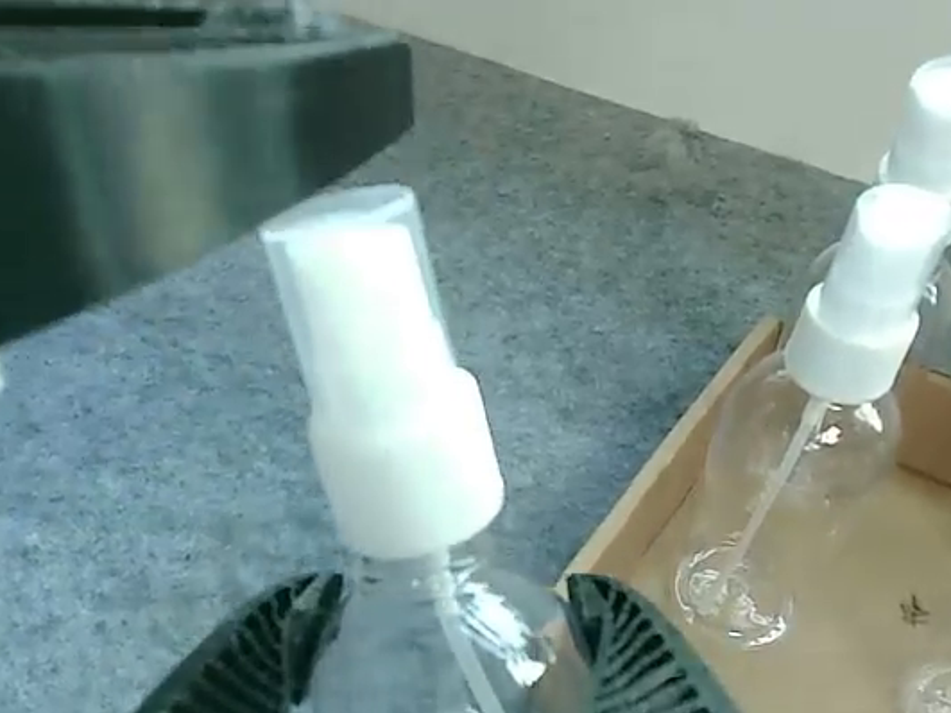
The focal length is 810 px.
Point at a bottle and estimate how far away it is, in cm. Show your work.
Pixel: (805, 439)
Edges: (752, 369), (892, 458)
Apparent size = √((892 - 752)² + (458 - 369)²) = 166 px
Actual size ≈ 3.6 cm
Depth = focal length · actual size / apparent size = 810 · 3.6 / 166 = 17.6 cm
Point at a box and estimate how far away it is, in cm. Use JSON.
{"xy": [817, 694], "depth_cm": 23.0}
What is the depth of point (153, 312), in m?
0.344
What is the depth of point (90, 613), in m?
0.249
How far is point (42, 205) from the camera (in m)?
0.066
